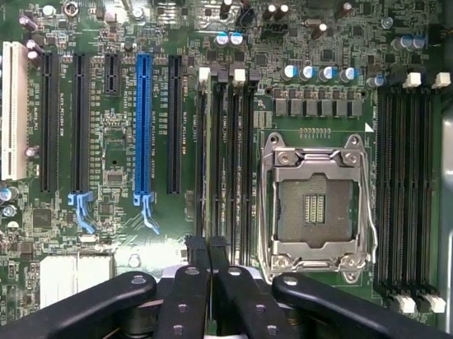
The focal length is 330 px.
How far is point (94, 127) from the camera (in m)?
0.215
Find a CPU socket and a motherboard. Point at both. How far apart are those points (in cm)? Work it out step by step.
CPU socket: at (315, 220), depth ≈ 21.9 cm
Motherboard: at (152, 124), depth ≈ 21.7 cm
Gap across the image ≈ 12.7 cm
Depth gap = 21.9 - 21.7 = 0.2 cm
Distance = √(gap across the image² + depth gap²) = √(12.7² + 0.2²) = 12.7 cm
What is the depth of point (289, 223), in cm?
21.8
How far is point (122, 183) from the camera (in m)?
0.216
